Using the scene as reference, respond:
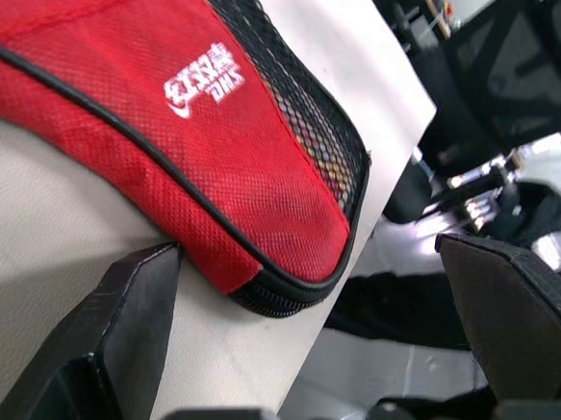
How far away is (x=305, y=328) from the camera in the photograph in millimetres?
141

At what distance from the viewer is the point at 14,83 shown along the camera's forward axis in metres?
0.080

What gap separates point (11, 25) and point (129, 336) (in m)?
0.073

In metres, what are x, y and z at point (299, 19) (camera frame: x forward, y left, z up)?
(0.258, -0.013, 0.131)

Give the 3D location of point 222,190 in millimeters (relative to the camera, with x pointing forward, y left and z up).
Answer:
(110, 17, 6)

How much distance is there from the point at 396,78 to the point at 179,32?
33.9 cm

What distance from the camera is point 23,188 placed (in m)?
0.086

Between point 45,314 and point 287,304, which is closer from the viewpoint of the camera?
point 45,314

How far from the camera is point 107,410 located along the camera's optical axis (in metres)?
0.060

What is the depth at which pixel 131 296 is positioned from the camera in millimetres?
69

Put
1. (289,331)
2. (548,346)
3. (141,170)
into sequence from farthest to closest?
(289,331) > (141,170) > (548,346)

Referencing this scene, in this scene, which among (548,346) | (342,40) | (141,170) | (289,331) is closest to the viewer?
(548,346)

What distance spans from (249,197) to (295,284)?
3.0cm

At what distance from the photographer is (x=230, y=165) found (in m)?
0.116

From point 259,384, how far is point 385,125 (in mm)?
251

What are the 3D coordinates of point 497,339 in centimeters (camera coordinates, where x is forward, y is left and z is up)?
(8.1, -4.6, -2.8)

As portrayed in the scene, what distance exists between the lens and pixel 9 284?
0.079m

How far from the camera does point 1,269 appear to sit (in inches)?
3.08

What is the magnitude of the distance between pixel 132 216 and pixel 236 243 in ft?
0.098

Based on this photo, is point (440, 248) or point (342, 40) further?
point (342, 40)

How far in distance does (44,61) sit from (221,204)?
0.055m

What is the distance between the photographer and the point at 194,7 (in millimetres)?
134
